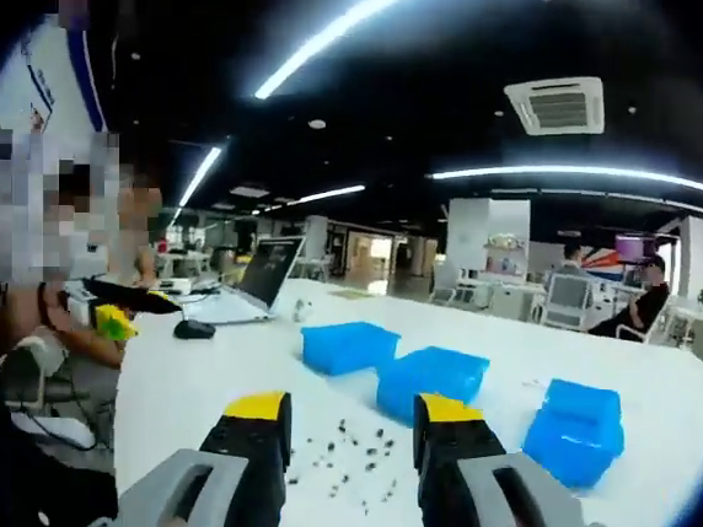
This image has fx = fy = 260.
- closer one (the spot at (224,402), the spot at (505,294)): spot at (224,402)
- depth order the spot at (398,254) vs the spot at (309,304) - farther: spot at (398,254)
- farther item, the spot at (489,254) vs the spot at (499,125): spot at (489,254)
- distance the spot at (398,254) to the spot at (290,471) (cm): 498
